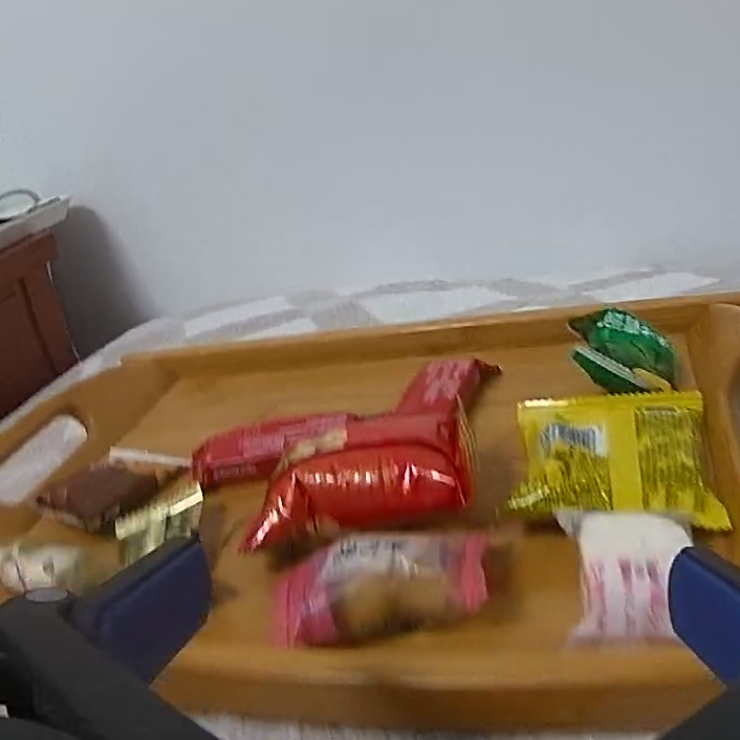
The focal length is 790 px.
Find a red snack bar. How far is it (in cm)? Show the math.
Position in the image: (384, 470)
Opposite edges: (268, 491), (471, 453)
Size in the image = sqrt((471 - 268)^2 + (491 - 453)^2) = 207 px
True size ≈ 7.1 cm
Distance = focal length * true size / size in the image = 790 * 7.1 / 207 = 27.1 cm
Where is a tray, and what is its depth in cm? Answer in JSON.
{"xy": [505, 669], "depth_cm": 18.4}
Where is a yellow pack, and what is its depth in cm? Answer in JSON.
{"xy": [628, 451], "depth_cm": 27.3}
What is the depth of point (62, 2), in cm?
63.4
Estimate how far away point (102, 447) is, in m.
0.383
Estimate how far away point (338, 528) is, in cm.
26.0
